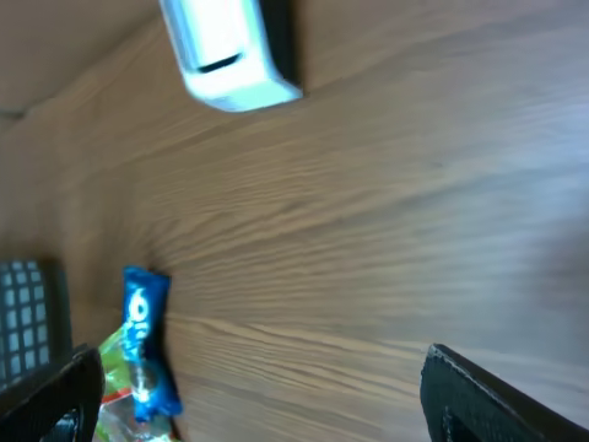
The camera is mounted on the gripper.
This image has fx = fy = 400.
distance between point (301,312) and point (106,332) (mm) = 386
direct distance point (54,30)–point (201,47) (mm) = 319
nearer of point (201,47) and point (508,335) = point (508,335)
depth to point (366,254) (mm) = 329
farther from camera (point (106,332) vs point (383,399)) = point (106,332)
